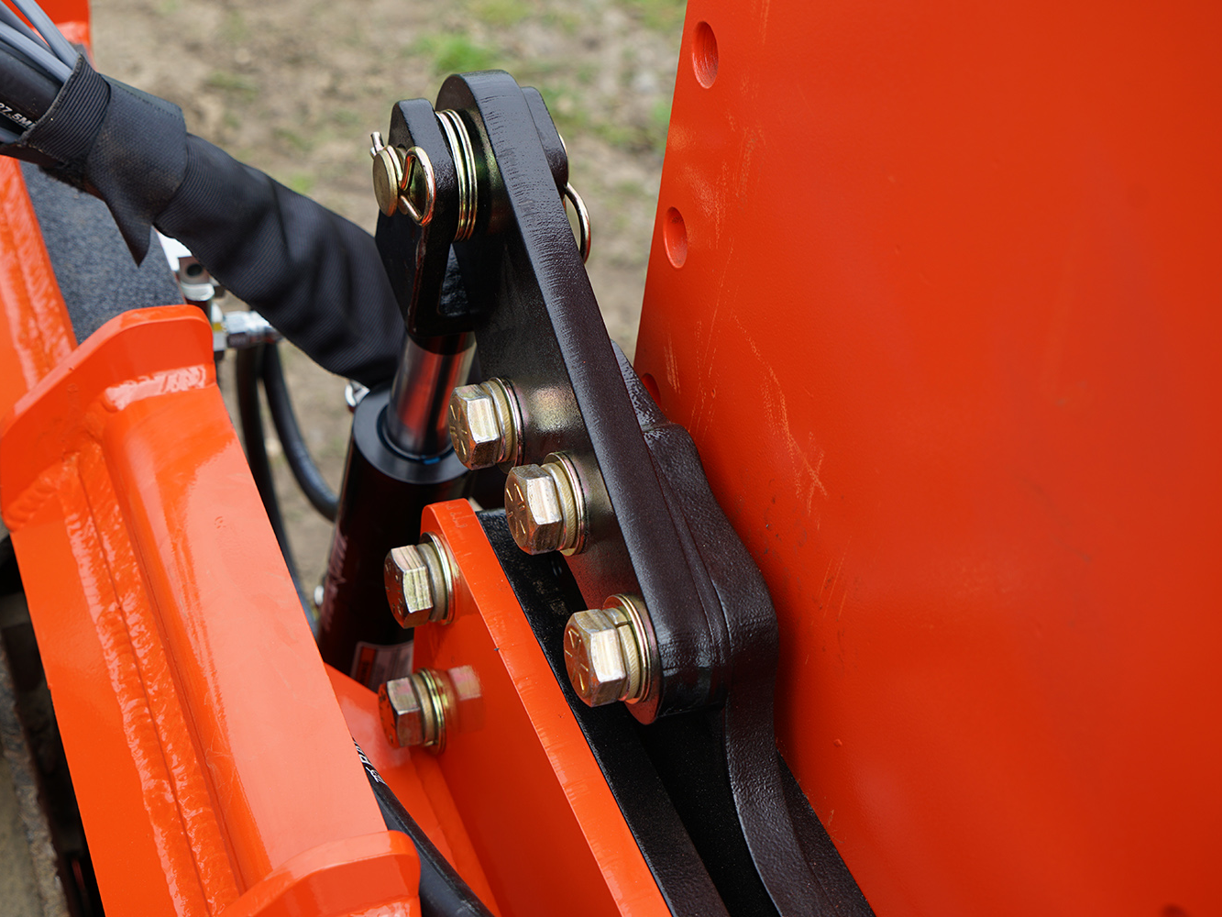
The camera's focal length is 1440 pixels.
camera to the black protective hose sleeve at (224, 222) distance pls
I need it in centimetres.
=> about 85.3 centimetres
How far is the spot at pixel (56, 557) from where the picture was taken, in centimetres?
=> about 87.7 centimetres
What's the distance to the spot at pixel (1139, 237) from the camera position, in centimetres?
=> about 49.5 centimetres
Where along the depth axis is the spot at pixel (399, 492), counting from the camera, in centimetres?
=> about 93.3 centimetres
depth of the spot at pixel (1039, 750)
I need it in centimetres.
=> about 56.0 centimetres
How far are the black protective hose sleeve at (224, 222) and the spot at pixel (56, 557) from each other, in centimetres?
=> about 22.8 centimetres
